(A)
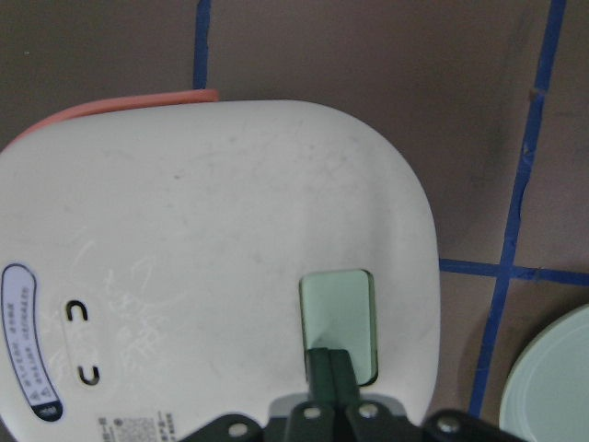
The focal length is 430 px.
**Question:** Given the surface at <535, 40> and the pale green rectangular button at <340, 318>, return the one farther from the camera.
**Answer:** The surface at <535, 40>.

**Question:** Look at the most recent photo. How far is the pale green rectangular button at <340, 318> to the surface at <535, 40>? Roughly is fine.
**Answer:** Approximately 0.26 m.

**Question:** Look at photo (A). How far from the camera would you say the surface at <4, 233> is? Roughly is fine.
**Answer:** Approximately 0.15 m.

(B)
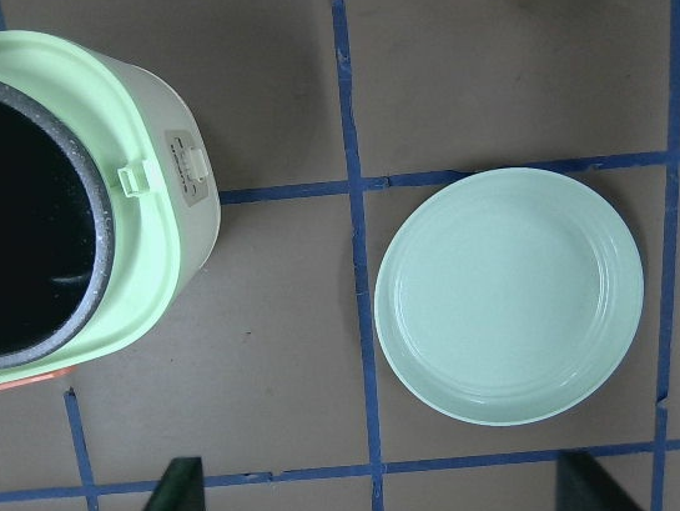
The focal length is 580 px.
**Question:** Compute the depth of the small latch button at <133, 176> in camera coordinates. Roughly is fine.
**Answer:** Approximately 0.26 m.

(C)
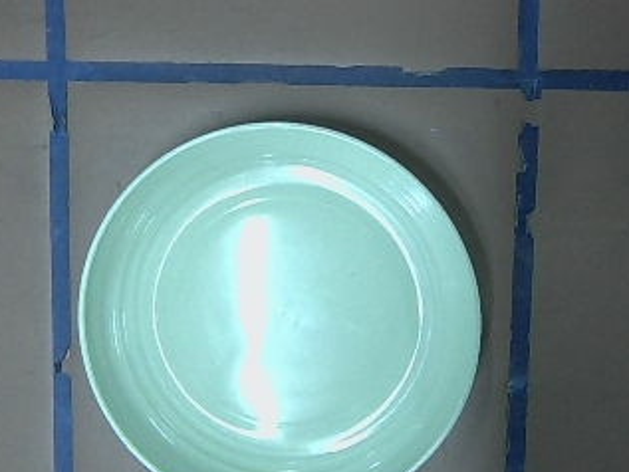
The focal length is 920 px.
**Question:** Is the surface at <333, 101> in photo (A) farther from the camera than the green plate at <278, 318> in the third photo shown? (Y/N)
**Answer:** N.

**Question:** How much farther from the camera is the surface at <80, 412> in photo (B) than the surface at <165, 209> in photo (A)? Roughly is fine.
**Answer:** 0.33 m.

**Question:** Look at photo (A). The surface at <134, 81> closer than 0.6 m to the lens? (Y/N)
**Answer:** Y.

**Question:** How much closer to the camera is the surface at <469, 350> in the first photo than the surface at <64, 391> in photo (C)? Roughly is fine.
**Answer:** 0.17 m.

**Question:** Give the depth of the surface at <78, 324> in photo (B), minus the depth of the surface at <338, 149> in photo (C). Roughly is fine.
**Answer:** -0.20 m.

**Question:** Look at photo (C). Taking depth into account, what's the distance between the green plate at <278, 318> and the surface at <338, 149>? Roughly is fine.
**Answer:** Approximately 0.10 m.

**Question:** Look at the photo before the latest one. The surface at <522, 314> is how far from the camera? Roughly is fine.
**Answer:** Approximately 0.45 m.

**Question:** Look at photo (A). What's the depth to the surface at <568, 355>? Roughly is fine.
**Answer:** Approximately 0.33 m.

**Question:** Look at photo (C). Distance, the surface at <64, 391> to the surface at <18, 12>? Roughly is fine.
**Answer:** Approximately 0.20 m.

